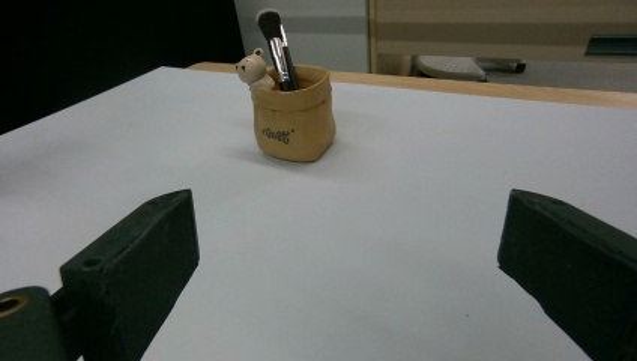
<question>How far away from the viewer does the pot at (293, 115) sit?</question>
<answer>11.6 in</answer>
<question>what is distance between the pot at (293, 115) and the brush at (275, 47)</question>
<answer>3.2 in</answer>
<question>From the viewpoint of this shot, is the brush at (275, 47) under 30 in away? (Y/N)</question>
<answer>Y</answer>
